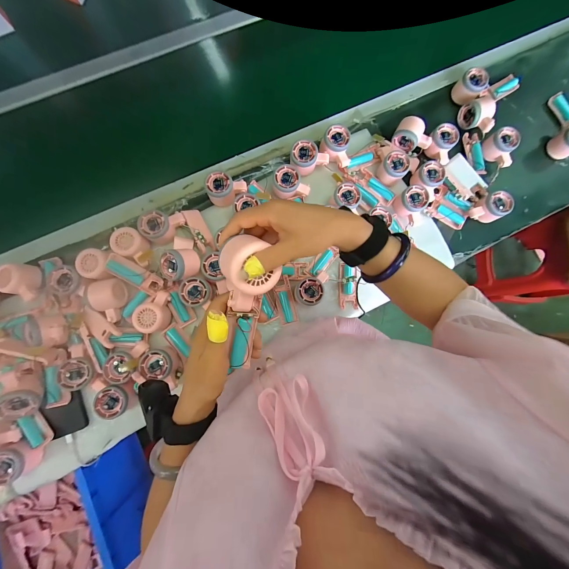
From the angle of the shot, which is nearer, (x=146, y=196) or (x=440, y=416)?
(x=440, y=416)

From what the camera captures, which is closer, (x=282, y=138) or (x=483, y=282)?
(x=282, y=138)

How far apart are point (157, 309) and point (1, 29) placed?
76.3 cm

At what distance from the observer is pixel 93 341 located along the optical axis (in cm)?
49.6

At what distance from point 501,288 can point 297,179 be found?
3.797 feet

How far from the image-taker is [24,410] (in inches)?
17.97

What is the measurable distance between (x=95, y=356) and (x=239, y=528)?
1.466ft

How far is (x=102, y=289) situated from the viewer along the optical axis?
49.4 cm

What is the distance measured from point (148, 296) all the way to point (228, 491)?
0.408 m

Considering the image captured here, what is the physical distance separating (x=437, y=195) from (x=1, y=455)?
1.004 metres

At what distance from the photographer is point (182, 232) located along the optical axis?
1.818 feet

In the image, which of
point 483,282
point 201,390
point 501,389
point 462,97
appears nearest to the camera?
point 501,389

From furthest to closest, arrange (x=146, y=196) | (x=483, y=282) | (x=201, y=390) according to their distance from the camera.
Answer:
(x=483, y=282), (x=146, y=196), (x=201, y=390)

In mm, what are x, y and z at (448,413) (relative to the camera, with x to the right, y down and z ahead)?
(128, 101, 203)

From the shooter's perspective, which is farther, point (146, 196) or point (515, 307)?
point (515, 307)

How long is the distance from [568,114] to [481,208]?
1.165ft

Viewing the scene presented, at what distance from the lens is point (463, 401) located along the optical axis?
20.7cm

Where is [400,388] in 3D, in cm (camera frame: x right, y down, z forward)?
(10.1, 9.1, 22.6)

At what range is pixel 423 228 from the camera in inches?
22.86

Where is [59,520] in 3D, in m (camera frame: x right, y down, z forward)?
(-0.602, 0.634, 0.694)

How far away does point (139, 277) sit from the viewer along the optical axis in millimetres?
496

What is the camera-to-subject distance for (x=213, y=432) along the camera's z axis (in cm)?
26.9

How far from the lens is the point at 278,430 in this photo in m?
0.237
